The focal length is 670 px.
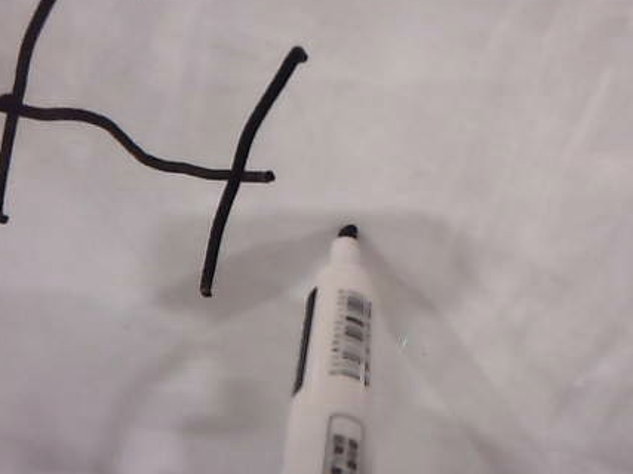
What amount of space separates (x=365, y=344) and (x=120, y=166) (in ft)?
0.262

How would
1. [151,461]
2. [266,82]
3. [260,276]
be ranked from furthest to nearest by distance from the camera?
[151,461]
[260,276]
[266,82]

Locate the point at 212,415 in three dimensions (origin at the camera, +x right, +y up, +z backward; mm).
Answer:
(-29, -51, -196)

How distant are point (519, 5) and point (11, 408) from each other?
7.13 inches

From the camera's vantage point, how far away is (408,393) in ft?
0.584

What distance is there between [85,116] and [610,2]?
11.9cm

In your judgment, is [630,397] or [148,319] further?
[148,319]

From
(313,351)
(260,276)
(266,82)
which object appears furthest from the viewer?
(260,276)

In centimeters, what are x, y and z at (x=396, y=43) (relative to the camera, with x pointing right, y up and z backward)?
(1.7, 4.1, -14.3)

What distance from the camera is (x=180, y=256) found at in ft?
0.579

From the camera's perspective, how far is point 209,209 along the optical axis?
0.555 feet

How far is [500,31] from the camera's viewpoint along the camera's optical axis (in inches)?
5.41

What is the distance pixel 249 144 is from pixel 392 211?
0.120ft

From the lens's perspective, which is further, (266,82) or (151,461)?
(151,461)

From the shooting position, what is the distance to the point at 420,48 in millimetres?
142

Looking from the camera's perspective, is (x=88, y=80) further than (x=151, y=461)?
No

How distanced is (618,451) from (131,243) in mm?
138

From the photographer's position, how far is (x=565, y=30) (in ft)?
0.441

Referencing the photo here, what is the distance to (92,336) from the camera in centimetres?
19.3

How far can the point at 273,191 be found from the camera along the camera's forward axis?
0.536 feet

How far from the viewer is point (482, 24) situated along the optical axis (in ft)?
0.451

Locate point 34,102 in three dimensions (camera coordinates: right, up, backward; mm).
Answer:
(-66, 32, -168)

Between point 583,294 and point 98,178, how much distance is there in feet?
0.397
